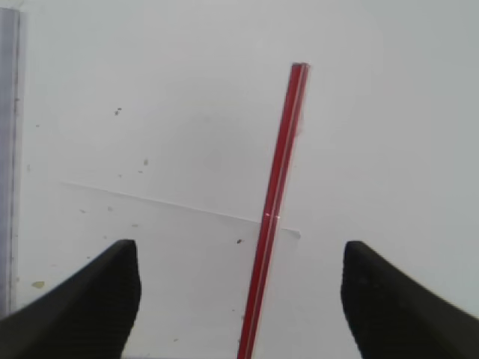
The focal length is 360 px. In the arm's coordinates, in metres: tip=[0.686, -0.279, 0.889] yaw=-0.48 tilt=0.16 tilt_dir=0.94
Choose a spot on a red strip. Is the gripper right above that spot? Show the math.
Red strip: at (295, 93)
Spot straight below the gripper: (235, 179)
Offset right in the picture: about 0.036 m
Offset up in the picture: about 0.054 m
Picture right, in the arm's axes = (cos(yaw), sin(yaw)) = (cos(-0.48), sin(-0.48)) = (0.887, -0.462)
Picture up, in the arm's axes = (-sin(yaw), cos(yaw)) = (0.462, 0.887)
Move = offset right * picture right + offset up * picture up = 0.036 * (0.887, -0.462) + 0.054 * (0.462, 0.887) = (0.057, 0.031) m
Goal = tip + move = (0.686, -0.279) + (0.057, 0.031) = (0.743, -0.248) m
Distance to move = sqrt(0.057^2 + 0.031^2) = 0.065 m
Lined up (within 0.02 m)? 0.065 >= 0.02, so no
